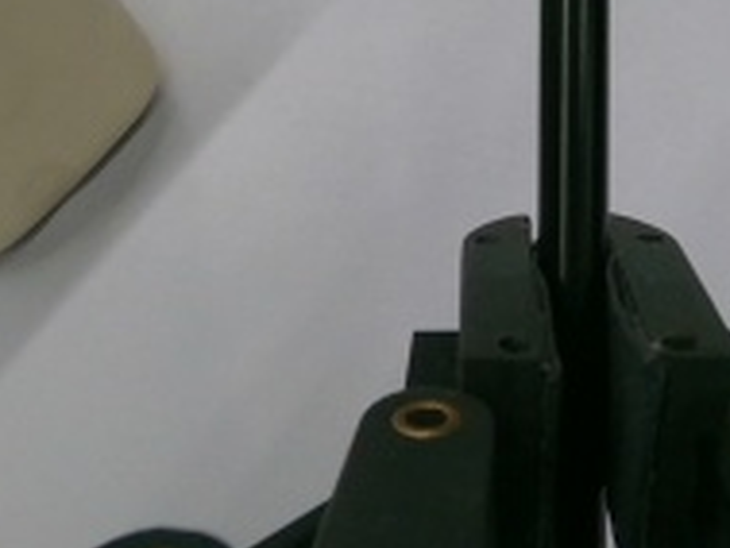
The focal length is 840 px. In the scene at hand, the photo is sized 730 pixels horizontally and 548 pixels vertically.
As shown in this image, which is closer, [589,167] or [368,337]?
[589,167]

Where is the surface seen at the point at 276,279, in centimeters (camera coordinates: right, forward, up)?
(-2.0, 19.8, -0.1)

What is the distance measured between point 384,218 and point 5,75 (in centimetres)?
9.1

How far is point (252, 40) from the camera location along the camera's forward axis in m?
0.24

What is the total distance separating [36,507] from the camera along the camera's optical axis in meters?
0.19

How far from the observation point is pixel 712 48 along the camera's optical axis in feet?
0.60

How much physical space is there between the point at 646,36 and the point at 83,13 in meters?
0.14

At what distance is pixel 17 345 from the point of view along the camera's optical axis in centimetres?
21.7

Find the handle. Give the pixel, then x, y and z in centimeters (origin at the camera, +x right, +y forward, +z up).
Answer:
(573,48), at (1.9, 7.4, 2.1)

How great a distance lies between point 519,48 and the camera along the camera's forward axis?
20.3 centimetres

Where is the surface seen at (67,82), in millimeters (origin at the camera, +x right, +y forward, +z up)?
(-71, 210, 46)

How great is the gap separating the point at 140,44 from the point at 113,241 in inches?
2.08

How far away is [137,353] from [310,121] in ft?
0.23

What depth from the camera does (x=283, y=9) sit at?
0.789 ft

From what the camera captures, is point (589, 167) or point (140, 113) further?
point (140, 113)

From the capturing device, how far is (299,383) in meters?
0.18

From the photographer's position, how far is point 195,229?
214mm
